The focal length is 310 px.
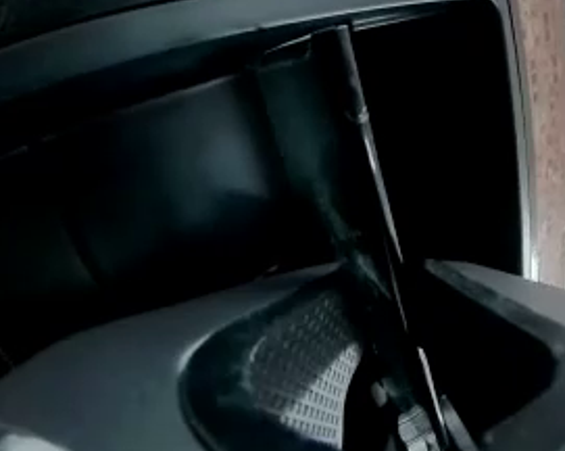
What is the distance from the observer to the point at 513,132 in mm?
177

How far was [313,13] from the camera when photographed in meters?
0.10

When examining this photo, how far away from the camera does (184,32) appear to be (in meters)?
0.08

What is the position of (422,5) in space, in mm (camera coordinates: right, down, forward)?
(63, -105, 116)

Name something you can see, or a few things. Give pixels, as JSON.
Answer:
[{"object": "shelf", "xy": [359, 143]}]

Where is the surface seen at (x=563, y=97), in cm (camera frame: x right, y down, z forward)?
(122.9, -49.3, 93.9)

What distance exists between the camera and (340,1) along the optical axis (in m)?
0.10

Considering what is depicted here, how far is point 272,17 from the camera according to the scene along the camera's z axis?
0.09 meters

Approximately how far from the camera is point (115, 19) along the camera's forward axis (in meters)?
0.07

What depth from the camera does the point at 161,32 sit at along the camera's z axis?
0.08 meters

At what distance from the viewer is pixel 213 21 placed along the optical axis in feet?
0.28
